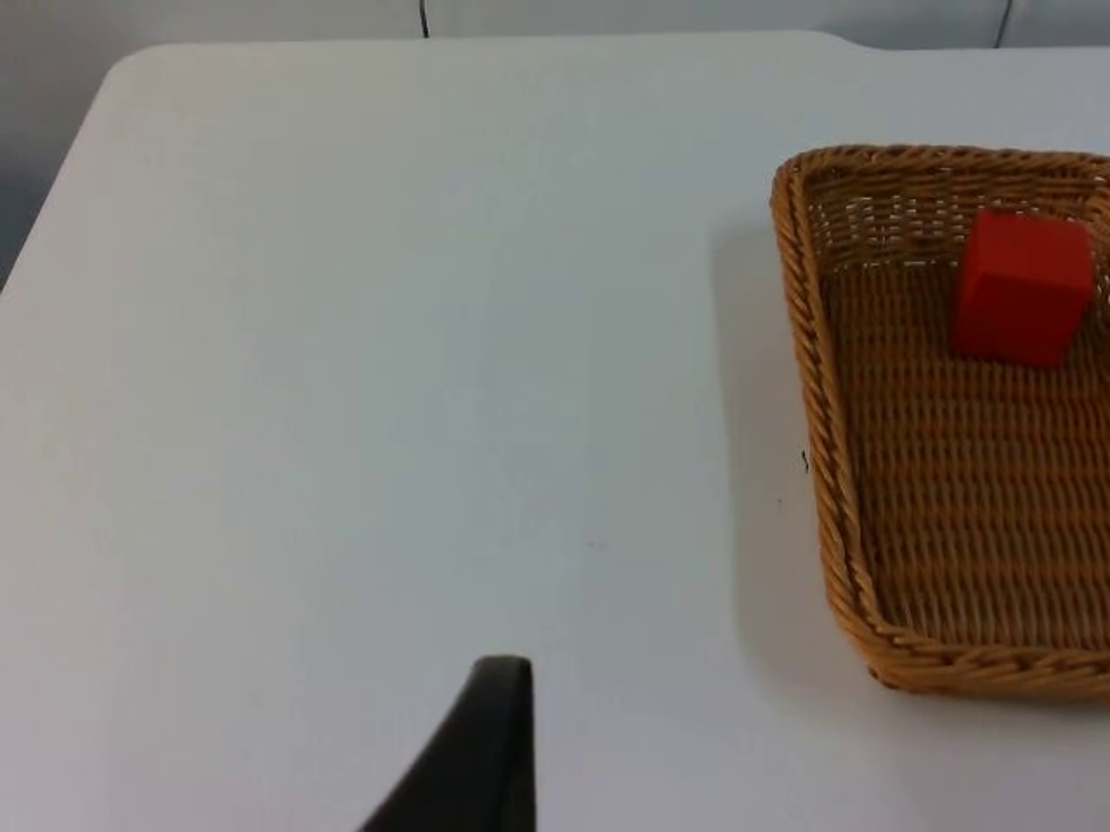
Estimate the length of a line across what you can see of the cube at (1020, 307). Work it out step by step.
Physical size ≈ 6.8 cm
Edges: (1011, 362), (1036, 215)
Size in pixels = √((1036 − 1011)² + (362 − 215)²) = 149 px
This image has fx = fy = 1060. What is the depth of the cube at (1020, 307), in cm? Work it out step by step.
Distance from the camera = focal length × physical size ÷ size in pixels = 1060 × 6.8 ÷ 149 = 48.4 cm
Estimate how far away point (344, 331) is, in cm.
55.4
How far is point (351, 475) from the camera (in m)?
0.494
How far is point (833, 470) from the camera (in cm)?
41.4
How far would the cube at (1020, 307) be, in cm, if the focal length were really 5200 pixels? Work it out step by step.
Distance from the camera = focal length × physical size ÷ size in pixels = 5200 × 6.8 ÷ 149 = 237.3 cm
